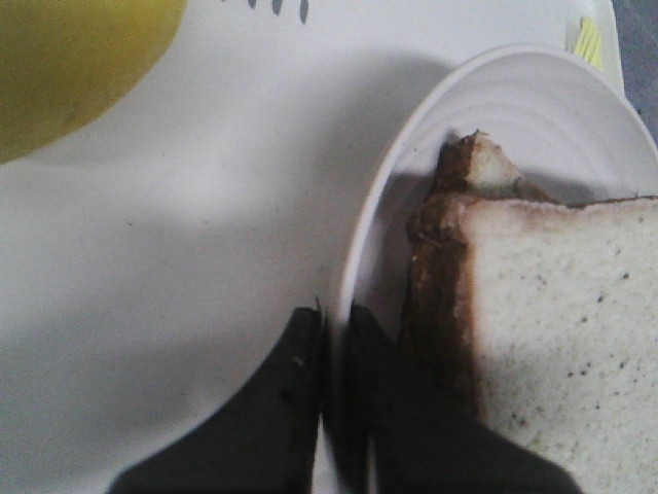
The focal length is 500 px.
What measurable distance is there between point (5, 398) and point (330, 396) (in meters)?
0.084

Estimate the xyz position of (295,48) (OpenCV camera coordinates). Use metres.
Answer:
(-0.013, -0.068, 0.197)

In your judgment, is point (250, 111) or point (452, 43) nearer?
point (250, 111)

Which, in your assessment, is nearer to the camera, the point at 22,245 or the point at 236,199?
the point at 22,245

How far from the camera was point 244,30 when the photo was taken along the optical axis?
18.4cm

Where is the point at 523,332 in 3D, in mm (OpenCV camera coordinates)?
(50, 28, 130)

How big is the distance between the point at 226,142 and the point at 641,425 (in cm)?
15.8

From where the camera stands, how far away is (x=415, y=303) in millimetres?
145

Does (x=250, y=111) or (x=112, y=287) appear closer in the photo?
(x=112, y=287)

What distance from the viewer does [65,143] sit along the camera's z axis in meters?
0.142

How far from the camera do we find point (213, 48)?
0.177 m

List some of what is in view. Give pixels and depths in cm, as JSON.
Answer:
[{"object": "thick white bread slice", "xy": [565, 329], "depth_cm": 13.6}]

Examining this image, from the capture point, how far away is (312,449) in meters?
0.085

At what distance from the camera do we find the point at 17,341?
130mm

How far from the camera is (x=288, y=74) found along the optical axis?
0.194 m

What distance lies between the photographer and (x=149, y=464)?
6.0cm

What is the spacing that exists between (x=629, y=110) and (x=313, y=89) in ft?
0.390

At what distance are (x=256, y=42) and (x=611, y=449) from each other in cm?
17.4
